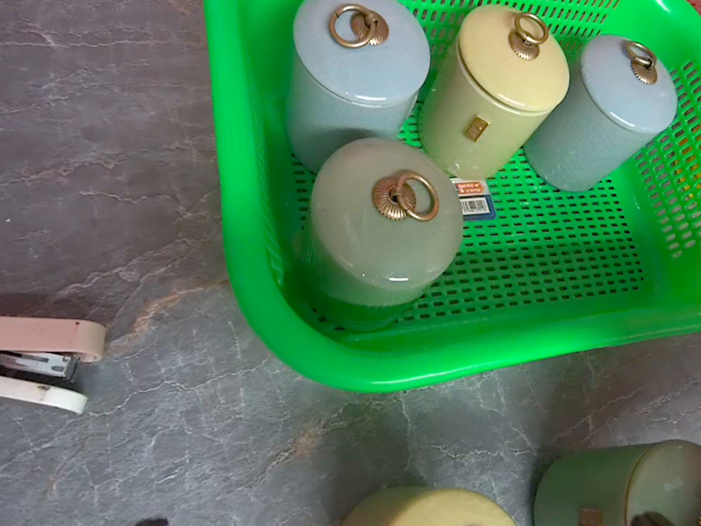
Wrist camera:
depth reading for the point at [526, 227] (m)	0.361
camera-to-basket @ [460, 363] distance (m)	0.206
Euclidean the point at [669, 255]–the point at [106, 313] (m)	0.410
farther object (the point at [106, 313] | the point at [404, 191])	point at [106, 313]
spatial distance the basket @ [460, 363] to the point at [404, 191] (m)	0.082
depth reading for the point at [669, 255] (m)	0.366
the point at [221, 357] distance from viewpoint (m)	0.284
